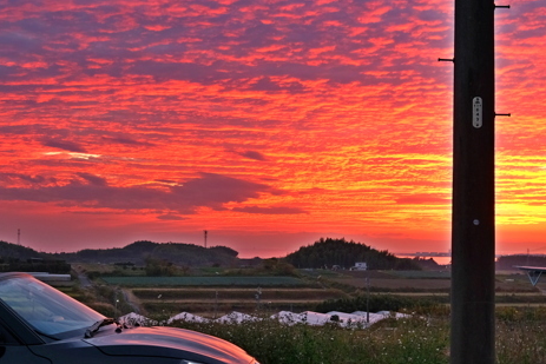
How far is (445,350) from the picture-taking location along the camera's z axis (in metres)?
10.3

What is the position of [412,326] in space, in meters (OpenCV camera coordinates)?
(2.06, 2.15, 14.02)

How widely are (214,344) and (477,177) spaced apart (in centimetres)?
312

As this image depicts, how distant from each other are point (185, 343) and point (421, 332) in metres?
5.93

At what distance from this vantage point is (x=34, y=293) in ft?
22.5

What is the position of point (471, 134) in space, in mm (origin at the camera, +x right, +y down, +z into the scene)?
(1791, -425, 8602)

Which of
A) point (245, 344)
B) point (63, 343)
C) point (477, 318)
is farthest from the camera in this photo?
point (245, 344)

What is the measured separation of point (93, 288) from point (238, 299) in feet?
33.8

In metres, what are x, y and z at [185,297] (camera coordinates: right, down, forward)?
(-6.51, 8.63, 70.16)

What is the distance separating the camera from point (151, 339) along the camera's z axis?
6456 mm

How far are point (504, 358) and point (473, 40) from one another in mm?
3504

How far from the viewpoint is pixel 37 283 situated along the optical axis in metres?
7.15

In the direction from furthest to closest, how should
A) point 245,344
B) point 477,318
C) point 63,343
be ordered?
point 245,344, point 477,318, point 63,343

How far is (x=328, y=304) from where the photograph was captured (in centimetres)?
6544

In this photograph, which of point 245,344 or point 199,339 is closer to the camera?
point 199,339

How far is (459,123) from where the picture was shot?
867cm

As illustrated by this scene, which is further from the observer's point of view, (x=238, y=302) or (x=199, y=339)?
(x=238, y=302)

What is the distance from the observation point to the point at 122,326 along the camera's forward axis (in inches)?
280

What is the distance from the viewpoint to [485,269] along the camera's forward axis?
847cm

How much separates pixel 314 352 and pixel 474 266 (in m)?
2.15

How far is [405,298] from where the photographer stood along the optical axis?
72.4 m

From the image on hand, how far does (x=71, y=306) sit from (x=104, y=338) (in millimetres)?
719
